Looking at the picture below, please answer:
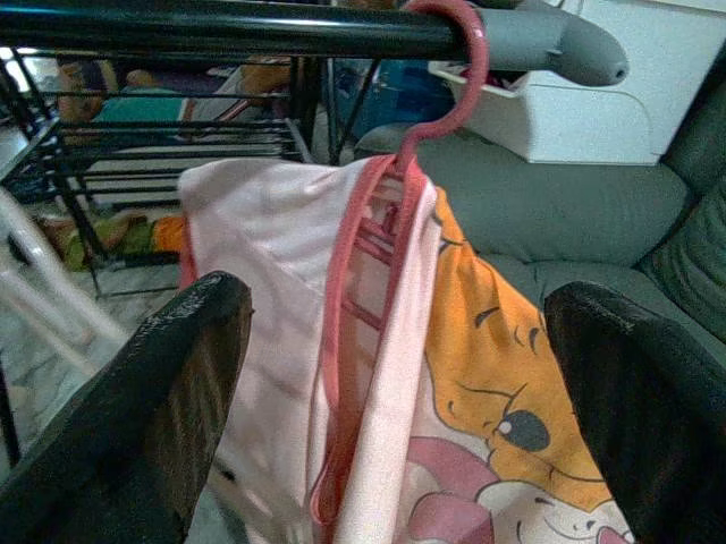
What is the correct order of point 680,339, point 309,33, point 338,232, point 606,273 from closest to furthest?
point 680,339
point 309,33
point 338,232
point 606,273

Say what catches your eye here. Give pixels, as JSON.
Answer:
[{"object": "pink hanger", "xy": [374, 260]}]

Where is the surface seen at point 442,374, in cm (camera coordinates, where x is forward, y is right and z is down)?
(24.9, 4.4, 5.8)

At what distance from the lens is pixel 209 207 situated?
330 mm

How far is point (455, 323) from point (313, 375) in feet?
0.332

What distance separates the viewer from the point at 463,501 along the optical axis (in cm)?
27.2

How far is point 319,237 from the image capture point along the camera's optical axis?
0.277 meters

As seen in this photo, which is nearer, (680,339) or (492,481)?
(680,339)

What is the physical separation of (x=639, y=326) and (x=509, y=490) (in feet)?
0.723

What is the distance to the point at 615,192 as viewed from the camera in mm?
855

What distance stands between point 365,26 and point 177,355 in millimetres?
178

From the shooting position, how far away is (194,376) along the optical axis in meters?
0.069

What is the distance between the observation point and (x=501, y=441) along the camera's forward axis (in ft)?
0.823

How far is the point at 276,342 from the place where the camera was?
0.313m

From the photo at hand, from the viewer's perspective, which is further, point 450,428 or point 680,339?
point 450,428

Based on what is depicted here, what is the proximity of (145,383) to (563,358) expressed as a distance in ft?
0.259

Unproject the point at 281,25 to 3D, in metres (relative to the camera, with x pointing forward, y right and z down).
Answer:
(0.188, -0.033, -0.099)

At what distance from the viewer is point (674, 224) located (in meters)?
0.882
